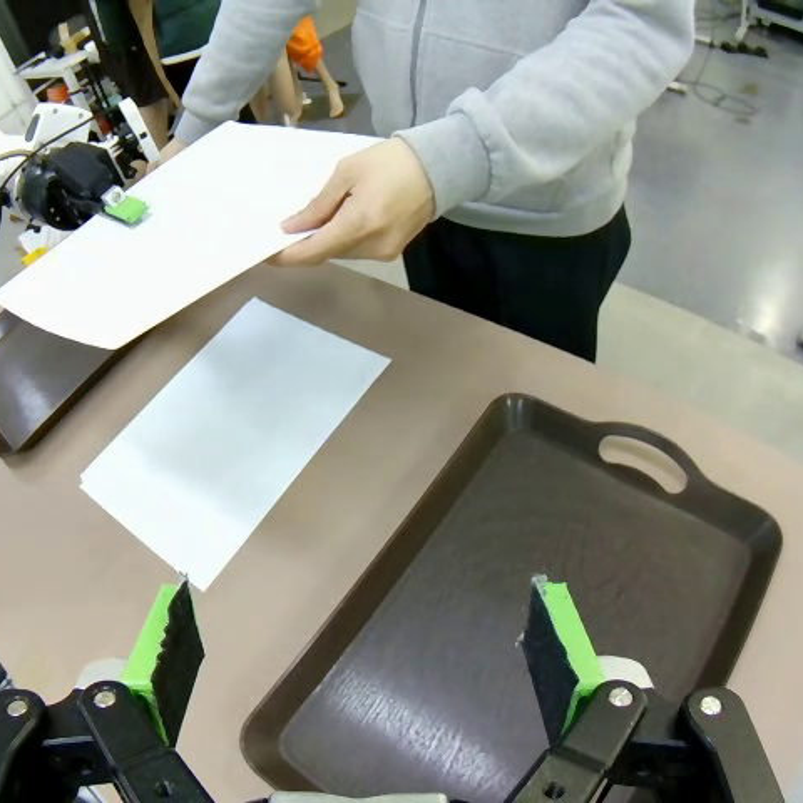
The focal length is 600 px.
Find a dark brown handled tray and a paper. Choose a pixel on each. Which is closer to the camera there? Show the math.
Dark brown handled tray: at (410, 698), depth: about 42.2 cm
Paper: at (191, 477), depth: about 58.7 cm
Compare the depths: 42.2 < 58.7
Closer to the camera: dark brown handled tray
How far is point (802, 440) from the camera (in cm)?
135.5
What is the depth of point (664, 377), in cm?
156.9
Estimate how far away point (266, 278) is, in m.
0.740
